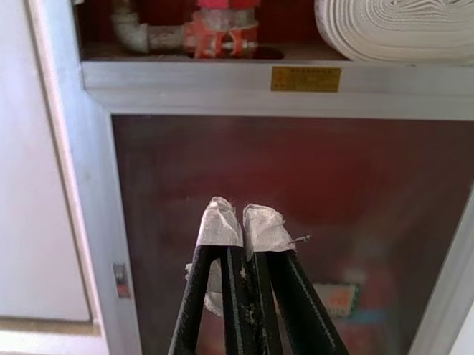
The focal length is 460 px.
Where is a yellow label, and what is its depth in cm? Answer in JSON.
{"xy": [296, 78], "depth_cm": 62.9}
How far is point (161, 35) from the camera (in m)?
0.685
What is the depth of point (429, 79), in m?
0.607
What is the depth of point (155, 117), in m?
0.680
